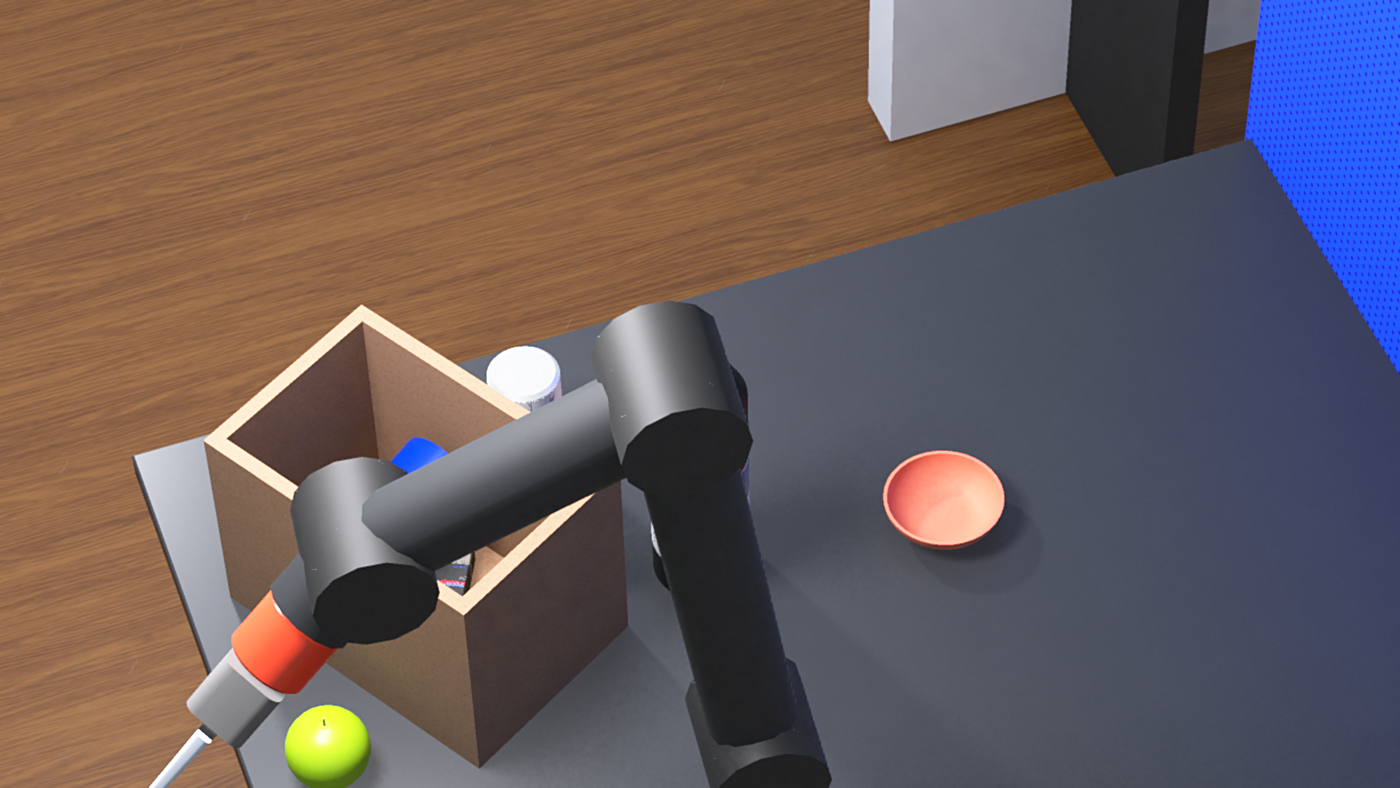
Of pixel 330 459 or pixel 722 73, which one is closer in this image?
pixel 330 459

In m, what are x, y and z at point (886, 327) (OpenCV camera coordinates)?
(0.176, -0.063, 3.935)

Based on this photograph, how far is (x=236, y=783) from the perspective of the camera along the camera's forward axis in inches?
187.14

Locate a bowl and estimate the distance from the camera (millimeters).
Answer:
(943,499), 3793 millimeters

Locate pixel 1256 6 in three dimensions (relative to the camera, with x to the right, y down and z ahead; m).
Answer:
(0.729, -0.507, 5.447)

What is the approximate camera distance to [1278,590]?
3.723 meters

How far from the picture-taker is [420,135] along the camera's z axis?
541.5 cm

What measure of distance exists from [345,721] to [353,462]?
429 millimetres

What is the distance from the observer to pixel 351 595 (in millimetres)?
3164

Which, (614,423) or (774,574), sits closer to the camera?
(614,423)

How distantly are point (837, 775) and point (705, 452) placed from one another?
0.645m

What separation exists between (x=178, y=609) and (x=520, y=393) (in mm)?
1298

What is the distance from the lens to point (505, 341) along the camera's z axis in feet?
16.999

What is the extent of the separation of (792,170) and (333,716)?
75.94 inches

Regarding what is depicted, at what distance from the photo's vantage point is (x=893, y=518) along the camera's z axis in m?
3.745

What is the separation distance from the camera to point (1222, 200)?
403.3cm

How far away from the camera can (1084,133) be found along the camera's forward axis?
539.5cm

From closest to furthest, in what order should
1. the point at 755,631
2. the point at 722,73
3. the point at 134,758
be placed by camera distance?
the point at 755,631 → the point at 134,758 → the point at 722,73
